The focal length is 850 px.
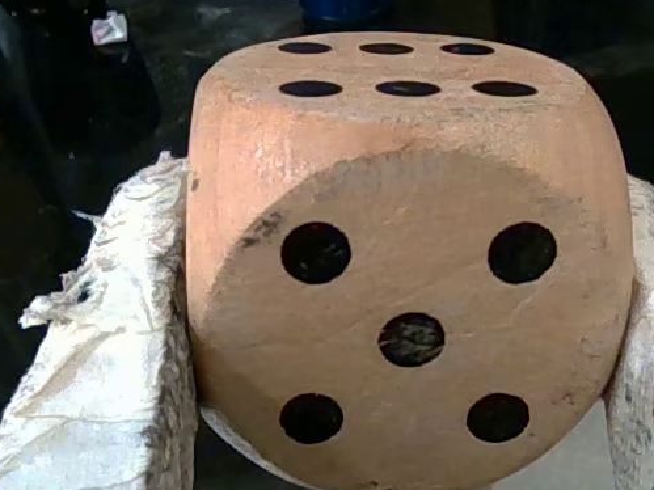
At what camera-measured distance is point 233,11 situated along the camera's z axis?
1.920 feet

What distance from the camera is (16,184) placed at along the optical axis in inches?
19.09

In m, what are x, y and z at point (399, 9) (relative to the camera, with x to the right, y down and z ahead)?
(0.047, -0.157, 0.564)

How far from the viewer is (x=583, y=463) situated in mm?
795

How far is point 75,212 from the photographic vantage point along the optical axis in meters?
0.461

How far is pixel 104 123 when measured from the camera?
515 mm

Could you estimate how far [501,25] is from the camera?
0.536 m

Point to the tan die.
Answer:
[409,254]

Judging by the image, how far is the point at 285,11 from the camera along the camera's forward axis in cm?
57.6

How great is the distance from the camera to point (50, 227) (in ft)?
1.495
